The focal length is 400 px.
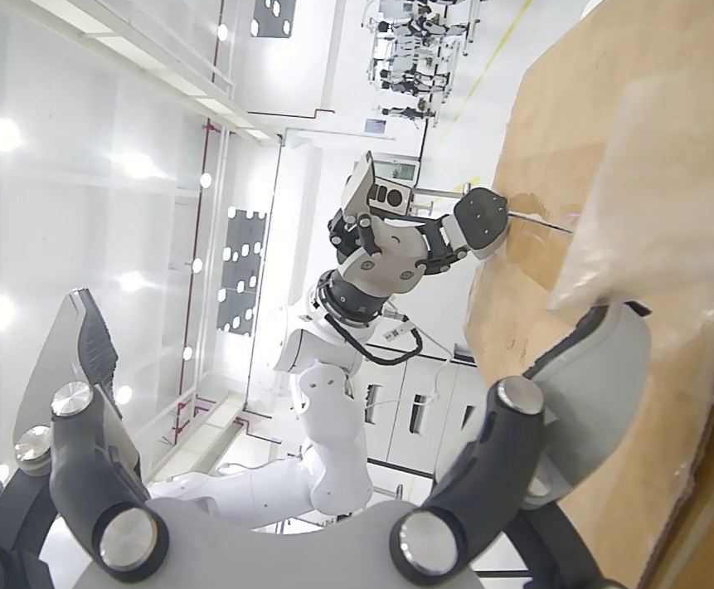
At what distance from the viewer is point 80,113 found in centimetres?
400.4

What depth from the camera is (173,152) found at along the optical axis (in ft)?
17.951

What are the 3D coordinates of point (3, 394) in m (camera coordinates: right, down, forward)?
(-3.725, 1.125, 3.951)

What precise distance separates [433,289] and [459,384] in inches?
8.89

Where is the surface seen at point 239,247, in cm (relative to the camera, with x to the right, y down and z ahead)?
(-202.2, -73.6, 696.9)

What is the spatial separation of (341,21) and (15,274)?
5763 mm

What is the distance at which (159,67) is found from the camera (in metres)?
4.345

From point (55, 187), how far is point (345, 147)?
4.208 meters

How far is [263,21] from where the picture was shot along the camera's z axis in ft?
20.115

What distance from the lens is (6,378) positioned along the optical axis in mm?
3928

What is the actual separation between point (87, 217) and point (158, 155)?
1394 millimetres

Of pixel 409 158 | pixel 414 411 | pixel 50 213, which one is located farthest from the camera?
pixel 409 158

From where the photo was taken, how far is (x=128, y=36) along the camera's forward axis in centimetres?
373.5

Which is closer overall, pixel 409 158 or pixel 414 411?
pixel 414 411

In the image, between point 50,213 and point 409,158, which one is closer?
point 50,213

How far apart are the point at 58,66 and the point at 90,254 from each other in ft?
7.172

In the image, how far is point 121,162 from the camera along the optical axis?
4.672 metres

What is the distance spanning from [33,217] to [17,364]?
5.248ft

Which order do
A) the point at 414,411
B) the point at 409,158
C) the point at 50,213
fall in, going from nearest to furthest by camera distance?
the point at 414,411
the point at 50,213
the point at 409,158

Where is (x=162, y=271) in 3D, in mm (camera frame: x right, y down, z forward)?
(-2843, -257, 5753)

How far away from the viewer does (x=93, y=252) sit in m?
4.592

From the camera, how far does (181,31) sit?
15.717 ft
